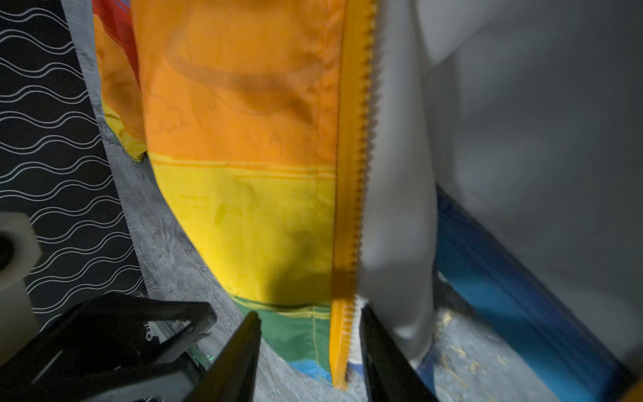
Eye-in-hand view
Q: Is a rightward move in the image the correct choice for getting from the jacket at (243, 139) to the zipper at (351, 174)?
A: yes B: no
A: A
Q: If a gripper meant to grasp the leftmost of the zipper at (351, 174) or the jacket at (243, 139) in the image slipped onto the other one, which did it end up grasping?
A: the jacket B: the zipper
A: B
